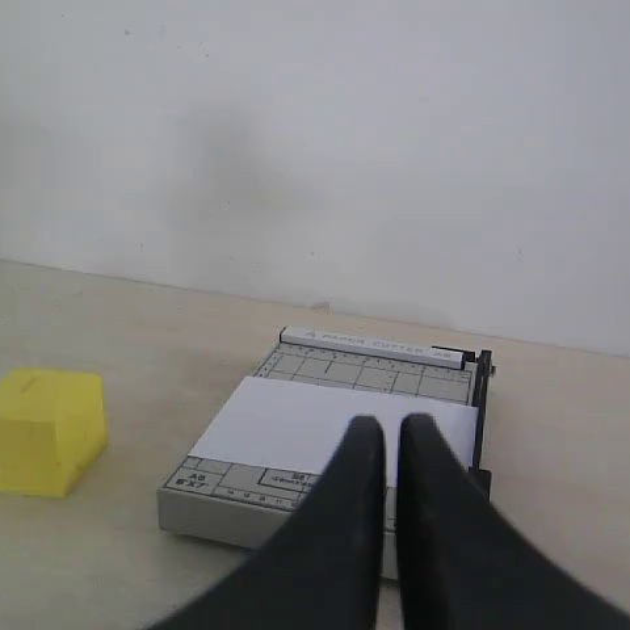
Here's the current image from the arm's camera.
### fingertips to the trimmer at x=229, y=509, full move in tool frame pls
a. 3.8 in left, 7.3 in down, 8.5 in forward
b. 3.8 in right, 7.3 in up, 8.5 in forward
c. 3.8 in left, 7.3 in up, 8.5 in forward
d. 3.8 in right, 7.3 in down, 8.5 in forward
a.

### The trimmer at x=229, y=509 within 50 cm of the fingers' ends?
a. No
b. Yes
b.

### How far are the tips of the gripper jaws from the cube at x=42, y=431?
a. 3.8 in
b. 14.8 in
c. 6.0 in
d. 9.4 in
b.

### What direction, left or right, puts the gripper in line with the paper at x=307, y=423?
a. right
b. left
b.

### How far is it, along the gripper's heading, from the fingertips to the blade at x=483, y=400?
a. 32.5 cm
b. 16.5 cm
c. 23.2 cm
a.

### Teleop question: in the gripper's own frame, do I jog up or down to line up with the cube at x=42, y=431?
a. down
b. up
a.

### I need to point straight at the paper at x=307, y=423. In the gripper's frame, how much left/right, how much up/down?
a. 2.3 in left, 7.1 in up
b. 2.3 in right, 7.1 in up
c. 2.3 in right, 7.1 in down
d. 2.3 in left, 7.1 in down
d.

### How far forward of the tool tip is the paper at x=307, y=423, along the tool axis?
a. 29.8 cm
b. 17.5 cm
a.

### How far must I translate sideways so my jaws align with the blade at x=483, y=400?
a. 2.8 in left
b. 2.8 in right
b.

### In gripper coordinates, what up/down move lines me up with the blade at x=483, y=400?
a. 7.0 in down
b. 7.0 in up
a.

